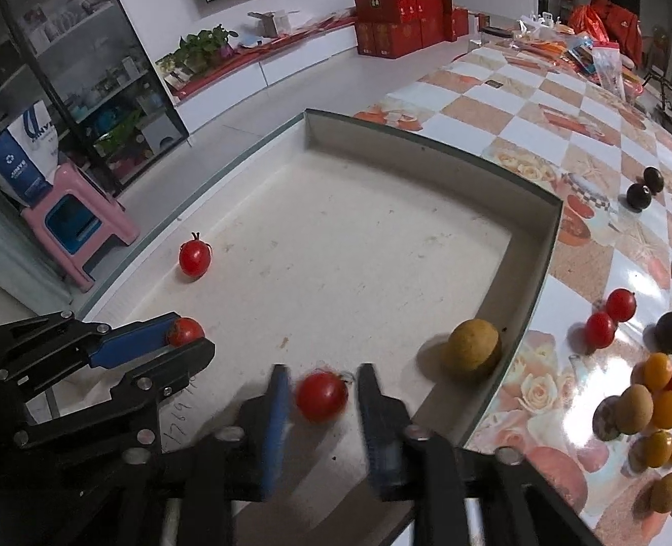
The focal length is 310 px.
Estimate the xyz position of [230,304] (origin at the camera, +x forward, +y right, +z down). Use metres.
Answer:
(0.175, -0.062, 0.018)

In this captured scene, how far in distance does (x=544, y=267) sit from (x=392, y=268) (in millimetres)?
84

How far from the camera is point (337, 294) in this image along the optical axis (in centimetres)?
17.0

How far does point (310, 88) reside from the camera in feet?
5.181

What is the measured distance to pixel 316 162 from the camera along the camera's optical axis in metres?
0.243

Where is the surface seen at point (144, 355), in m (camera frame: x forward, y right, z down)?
(0.155, -0.113, 0.048)

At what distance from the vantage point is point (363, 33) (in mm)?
1735

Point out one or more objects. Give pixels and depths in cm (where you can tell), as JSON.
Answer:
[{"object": "checkered table", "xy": [608, 163]}, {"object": "red tomato", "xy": [322, 397], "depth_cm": 12.0}, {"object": "pink stool", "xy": [80, 214], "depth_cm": 102.3}]

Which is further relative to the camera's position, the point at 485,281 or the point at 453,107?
the point at 453,107

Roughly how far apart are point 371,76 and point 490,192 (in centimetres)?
180.2

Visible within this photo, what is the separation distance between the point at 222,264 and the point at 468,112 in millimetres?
277

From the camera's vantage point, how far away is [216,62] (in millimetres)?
1388

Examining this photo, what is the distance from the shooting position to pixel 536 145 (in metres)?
0.233

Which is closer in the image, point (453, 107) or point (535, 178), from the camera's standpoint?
point (535, 178)

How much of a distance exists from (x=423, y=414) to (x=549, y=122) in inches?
13.13

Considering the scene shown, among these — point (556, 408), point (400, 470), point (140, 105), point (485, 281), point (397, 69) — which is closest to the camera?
point (400, 470)

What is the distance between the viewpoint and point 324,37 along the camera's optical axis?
162.3 cm

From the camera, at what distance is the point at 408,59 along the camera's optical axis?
173.6cm
